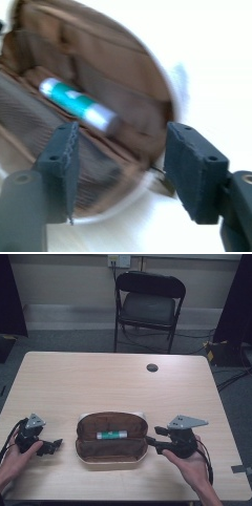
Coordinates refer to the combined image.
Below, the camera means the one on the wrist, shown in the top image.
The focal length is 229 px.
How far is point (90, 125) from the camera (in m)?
0.212
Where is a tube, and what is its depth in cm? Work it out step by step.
Location: (83, 106)
Edge pixels: (72, 113), (83, 94)
Size in pixels = sqrt((83 - 72)^2 + (113 - 94)^2) = 22 px
True size: about 2.2 cm
Depth = focal length * true size / size in pixels = 229 * 2.2 / 22 = 22.9 cm
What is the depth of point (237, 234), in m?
0.066
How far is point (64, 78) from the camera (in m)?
0.241
